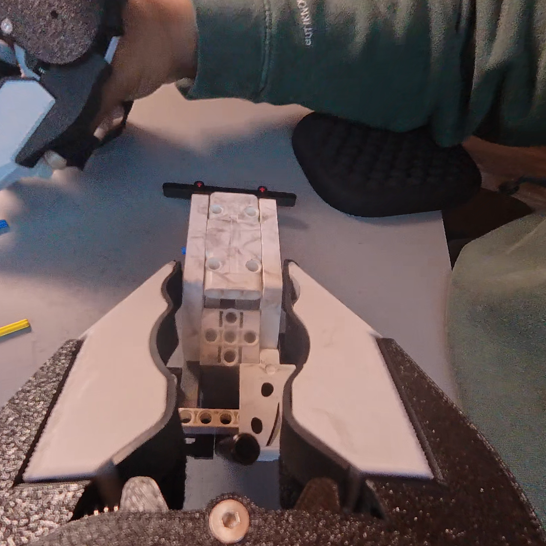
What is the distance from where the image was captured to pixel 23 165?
0.183 meters

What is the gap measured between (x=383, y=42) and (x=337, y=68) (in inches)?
1.44

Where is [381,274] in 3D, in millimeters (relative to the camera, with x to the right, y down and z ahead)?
(84, 3, 288)

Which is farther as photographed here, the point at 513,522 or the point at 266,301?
the point at 266,301

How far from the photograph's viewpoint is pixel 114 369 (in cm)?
7.8

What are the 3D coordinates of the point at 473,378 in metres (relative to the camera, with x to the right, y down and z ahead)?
(0.126, 0.070, 0.232)

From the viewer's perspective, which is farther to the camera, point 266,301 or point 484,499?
point 266,301

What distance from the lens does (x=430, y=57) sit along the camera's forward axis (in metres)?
0.306

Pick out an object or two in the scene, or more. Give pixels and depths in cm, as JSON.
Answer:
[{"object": "black beam", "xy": [178, 191], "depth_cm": 26.5}, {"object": "green sleeve", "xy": [406, 26], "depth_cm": 28.9}, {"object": "white brick-built model", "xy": [232, 244], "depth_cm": 14.4}]

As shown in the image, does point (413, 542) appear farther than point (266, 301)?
No

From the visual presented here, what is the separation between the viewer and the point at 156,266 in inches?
9.21

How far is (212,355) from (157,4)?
0.228 metres

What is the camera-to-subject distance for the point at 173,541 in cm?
4.5

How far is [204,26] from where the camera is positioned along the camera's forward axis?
24.4 cm

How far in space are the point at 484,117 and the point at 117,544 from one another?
1.309 feet

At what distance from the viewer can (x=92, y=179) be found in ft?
0.845

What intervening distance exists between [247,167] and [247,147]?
0.085 feet

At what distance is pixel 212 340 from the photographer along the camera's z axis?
0.138m
